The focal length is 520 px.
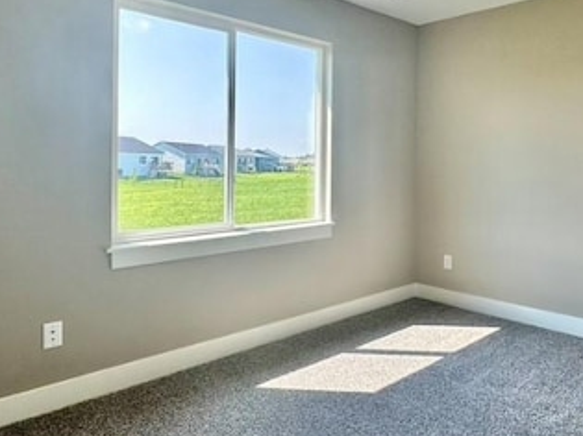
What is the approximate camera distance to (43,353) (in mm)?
2827

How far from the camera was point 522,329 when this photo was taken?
3620 mm

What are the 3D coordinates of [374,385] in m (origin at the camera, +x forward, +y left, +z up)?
(2.89, -0.48, -0.90)

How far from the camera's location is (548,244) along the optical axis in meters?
3.59

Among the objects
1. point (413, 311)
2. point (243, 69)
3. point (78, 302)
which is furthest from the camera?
point (413, 311)

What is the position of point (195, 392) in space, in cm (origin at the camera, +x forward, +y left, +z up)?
(296, 47, -90)

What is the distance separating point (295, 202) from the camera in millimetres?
3872

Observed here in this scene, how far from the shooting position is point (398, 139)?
171 inches

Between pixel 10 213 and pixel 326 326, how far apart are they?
2162 millimetres

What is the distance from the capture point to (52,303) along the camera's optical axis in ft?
9.30

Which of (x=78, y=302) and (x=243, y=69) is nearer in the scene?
(x=78, y=302)

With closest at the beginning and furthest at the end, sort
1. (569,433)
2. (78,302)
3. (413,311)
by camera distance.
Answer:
1. (569,433)
2. (78,302)
3. (413,311)

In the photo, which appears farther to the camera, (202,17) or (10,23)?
(202,17)

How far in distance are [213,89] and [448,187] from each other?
83.4 inches

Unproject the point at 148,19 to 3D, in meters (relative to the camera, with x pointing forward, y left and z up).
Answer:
(3.06, 0.79, 1.15)

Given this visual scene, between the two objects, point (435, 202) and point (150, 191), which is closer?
point (150, 191)

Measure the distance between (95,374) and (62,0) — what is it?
1892mm

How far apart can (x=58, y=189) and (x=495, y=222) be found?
2.98 meters

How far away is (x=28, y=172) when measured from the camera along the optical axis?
2.69 metres

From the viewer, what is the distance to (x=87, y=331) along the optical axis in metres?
2.95

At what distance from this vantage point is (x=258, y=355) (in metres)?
3.42

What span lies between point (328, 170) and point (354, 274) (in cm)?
87

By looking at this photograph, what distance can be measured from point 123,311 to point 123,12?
163 centimetres
